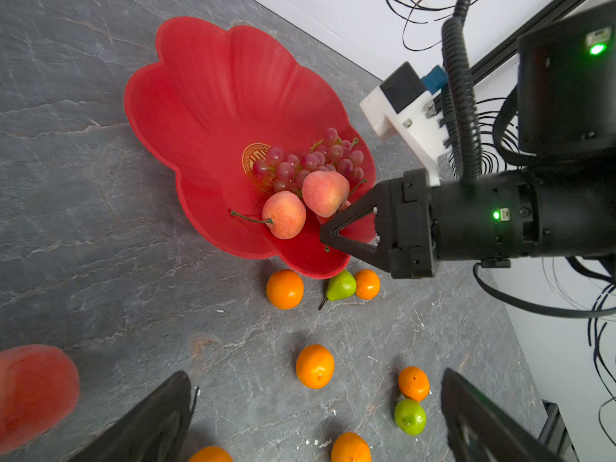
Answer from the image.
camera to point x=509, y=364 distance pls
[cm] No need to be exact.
47
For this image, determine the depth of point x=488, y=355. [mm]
435
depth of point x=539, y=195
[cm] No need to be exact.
15
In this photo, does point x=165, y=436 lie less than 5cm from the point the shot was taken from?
No.
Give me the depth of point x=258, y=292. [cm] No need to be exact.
23
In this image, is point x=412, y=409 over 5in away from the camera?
Yes.
